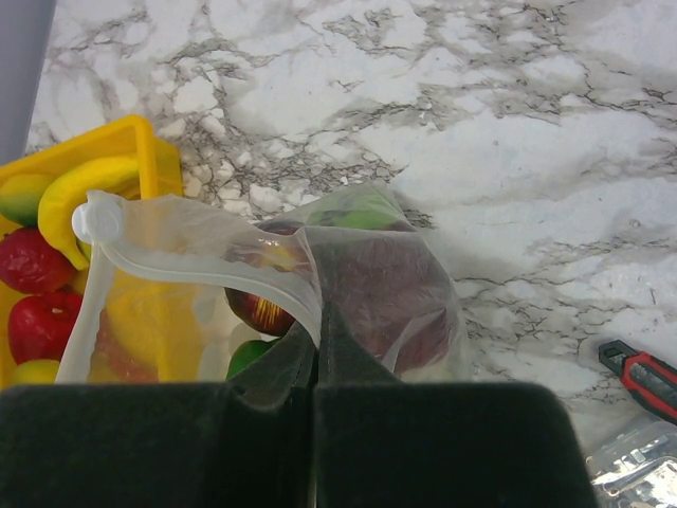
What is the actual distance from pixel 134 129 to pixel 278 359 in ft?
1.247

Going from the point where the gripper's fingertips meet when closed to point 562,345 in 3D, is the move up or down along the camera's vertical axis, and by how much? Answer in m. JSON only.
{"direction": "down", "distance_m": 0.046}

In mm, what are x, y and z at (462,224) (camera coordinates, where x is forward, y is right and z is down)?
(335, 98, -25)

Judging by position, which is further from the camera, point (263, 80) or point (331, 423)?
point (263, 80)

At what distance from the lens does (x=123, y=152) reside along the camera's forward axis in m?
0.423

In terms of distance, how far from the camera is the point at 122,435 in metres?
0.031

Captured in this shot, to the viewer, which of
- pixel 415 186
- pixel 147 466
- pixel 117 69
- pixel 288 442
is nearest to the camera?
pixel 147 466

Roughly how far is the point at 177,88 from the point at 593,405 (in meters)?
0.491

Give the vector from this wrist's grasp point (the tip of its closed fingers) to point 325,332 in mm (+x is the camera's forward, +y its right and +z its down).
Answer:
(-39, 2, 1)

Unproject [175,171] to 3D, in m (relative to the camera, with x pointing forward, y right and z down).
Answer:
(0.429, -0.172, -0.087)

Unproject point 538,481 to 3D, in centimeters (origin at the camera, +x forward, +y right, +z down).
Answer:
(2.9, 1.4, 1.6)

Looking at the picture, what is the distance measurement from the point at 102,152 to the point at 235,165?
141 millimetres

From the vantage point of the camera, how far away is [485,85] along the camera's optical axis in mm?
333

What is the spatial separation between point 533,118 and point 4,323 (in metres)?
0.569

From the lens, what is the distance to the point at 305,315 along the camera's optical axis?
12.3cm

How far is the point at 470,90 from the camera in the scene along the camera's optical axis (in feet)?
1.106

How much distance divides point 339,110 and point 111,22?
0.334 metres

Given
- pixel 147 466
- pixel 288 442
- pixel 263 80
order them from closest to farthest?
pixel 147 466, pixel 288 442, pixel 263 80

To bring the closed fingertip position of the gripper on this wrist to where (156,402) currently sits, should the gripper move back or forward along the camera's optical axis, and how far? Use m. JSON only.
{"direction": "back", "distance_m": 0.116}

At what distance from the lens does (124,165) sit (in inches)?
15.67

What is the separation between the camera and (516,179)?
32.1 centimetres

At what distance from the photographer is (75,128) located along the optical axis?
51.0cm

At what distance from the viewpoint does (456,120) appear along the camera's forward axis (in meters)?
0.340

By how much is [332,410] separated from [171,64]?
0.515 m

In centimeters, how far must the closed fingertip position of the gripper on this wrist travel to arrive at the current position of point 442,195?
22.4

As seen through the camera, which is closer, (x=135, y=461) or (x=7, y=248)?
(x=135, y=461)

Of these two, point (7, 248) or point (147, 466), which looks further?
point (7, 248)
